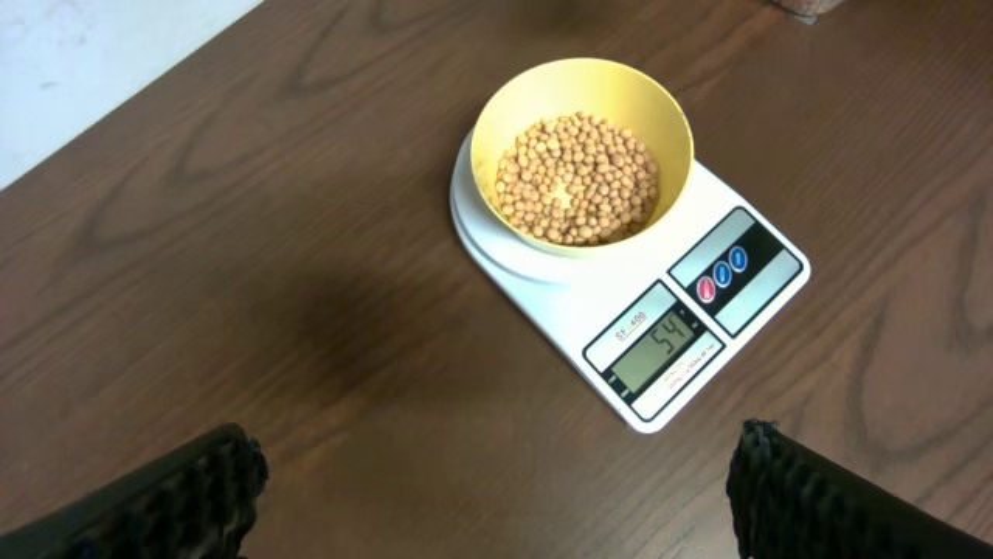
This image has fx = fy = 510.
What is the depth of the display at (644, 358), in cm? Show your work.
True span: about 5.1 cm
Opposite edges: (623, 381), (682, 321)
Span in pixels = sqrt((682 - 623)^2 + (381 - 321)^2) = 84 px
Distance from the camera = focal length * true span / span in pixels = 510 * 5.1 / 84 = 31.0 cm
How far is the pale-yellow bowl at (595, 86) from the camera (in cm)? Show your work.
True span: about 11.9 cm
Opposite edges: (503, 87), (657, 219)
Span in pixels = sqrt((657 - 503)^2 + (219 - 87)^2) = 203 px
Distance from the camera = focal length * true span / span in pixels = 510 * 11.9 / 203 = 29.9 cm
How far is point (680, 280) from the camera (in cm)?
30.7
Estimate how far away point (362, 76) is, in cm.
41.1
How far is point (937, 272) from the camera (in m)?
0.313
